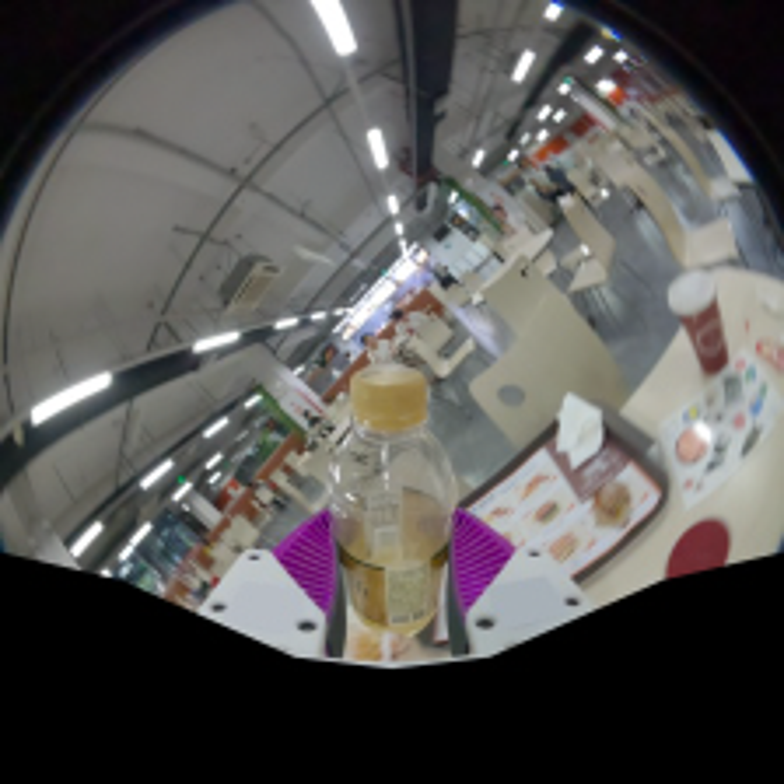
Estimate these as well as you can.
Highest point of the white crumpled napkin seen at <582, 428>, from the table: 30 millimeters
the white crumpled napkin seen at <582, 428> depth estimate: 405 millimeters
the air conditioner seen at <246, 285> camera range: 3649 millimeters
